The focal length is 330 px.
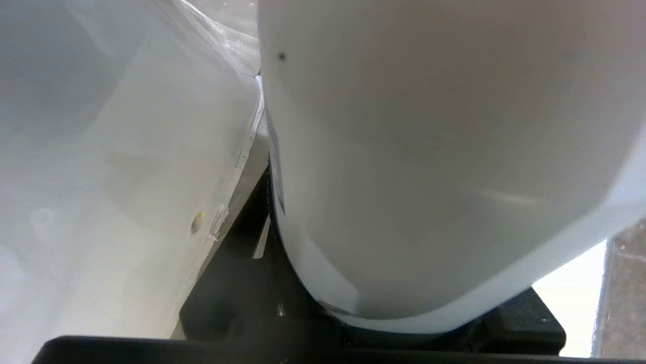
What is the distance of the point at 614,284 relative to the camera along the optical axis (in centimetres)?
25.1
